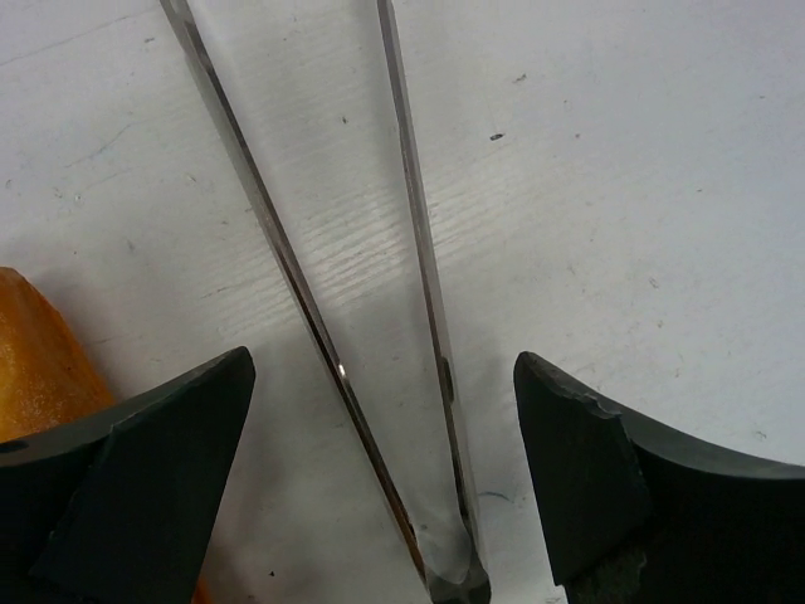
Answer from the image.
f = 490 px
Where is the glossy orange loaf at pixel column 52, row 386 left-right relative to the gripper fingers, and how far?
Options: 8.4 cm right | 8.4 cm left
8.4 cm left
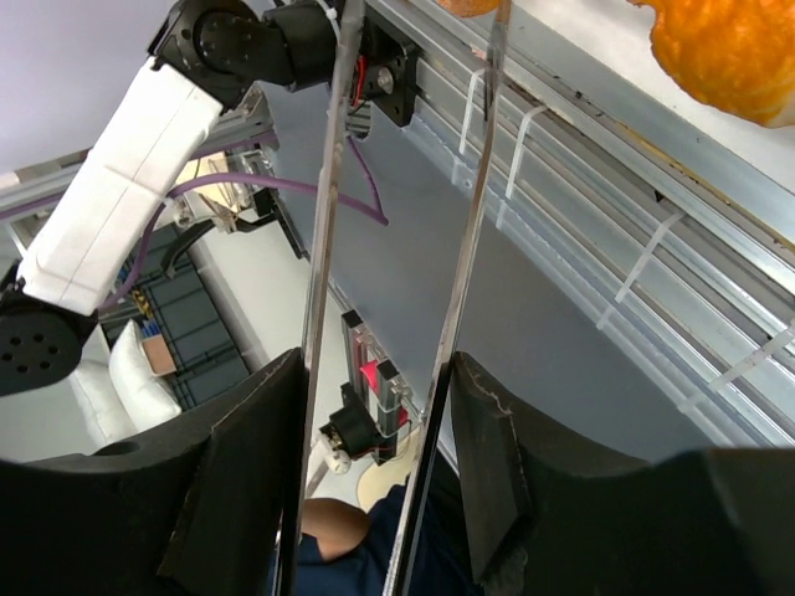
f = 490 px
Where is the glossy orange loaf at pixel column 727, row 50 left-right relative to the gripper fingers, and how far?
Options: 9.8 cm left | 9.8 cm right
9.8 cm right
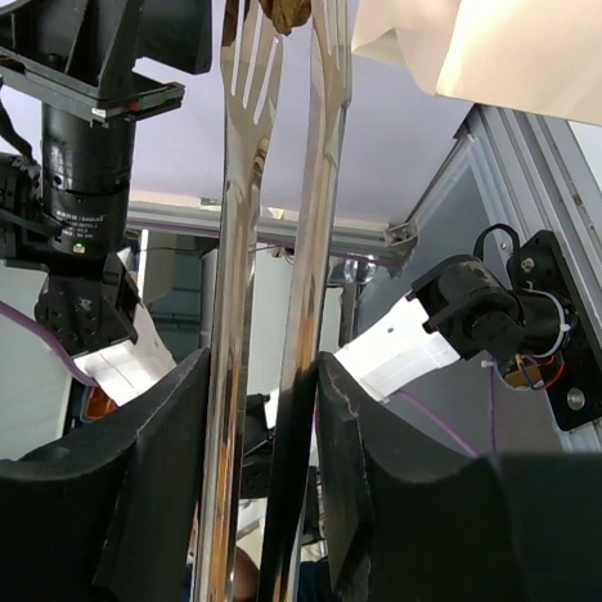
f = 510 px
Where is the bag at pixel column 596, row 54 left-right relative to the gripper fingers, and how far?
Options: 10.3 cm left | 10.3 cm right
10.3 cm right
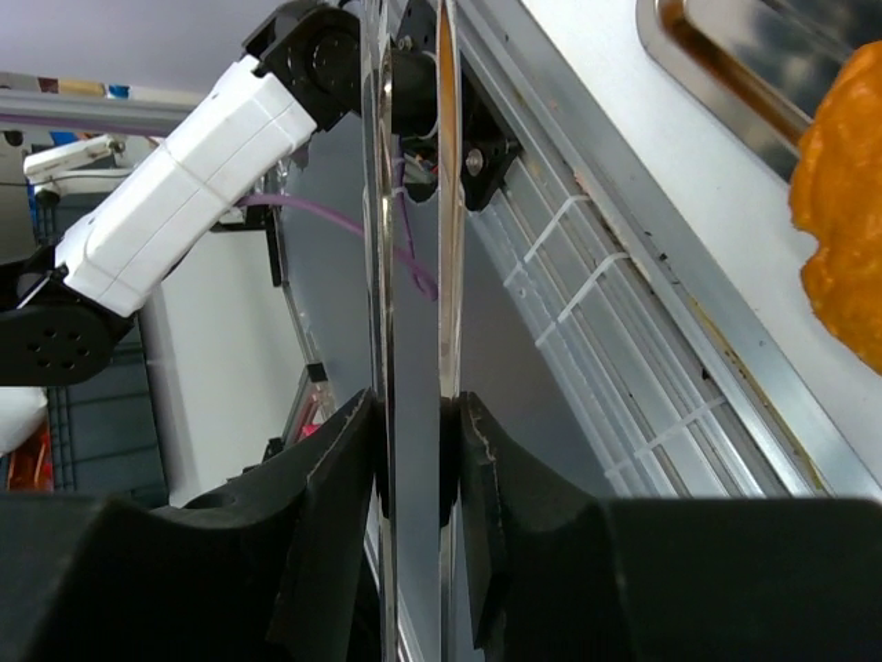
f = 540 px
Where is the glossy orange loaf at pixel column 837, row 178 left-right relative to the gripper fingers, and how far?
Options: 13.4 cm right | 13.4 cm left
13.4 cm right
